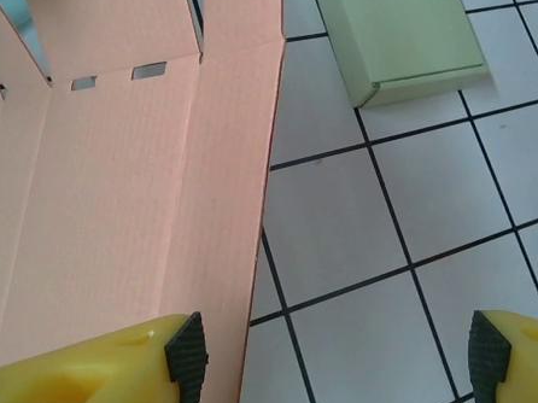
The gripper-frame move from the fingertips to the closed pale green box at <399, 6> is 5 centimeters right, 2 centimeters up and 32 centimeters forward.
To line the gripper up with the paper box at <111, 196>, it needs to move 8 centimeters left.
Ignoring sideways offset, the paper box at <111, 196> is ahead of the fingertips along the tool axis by 7 centimeters.
